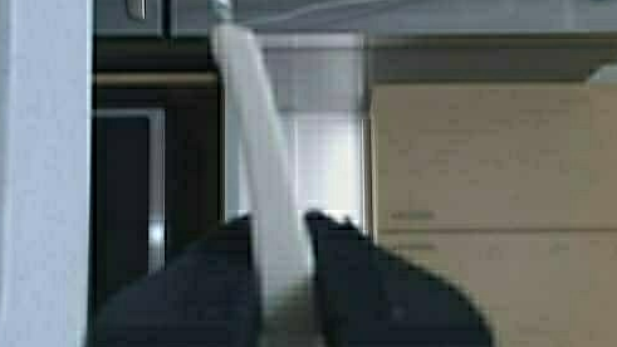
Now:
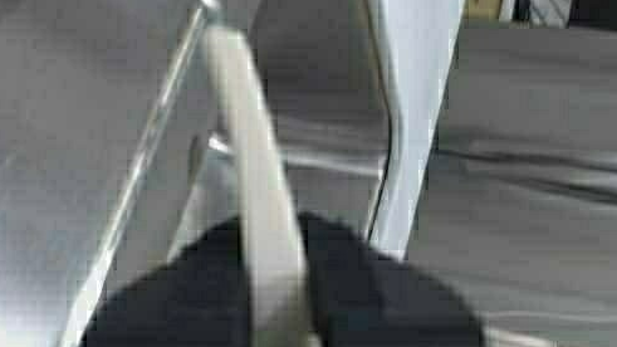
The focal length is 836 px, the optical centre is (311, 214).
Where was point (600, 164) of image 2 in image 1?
out of view
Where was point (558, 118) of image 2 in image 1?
out of view
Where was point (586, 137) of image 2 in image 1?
out of view
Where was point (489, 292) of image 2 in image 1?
out of view
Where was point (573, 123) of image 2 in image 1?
out of view
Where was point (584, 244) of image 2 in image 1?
out of view
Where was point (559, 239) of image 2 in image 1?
out of view
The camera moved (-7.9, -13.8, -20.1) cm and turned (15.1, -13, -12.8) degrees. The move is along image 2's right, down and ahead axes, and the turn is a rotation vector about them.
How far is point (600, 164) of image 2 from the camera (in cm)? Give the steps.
Match in image 1: out of view, so can't triangulate
Depth ≈ 203.5 cm
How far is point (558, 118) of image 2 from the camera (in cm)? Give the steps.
Match in image 1: out of view, so can't triangulate
Depth ≈ 211.2 cm
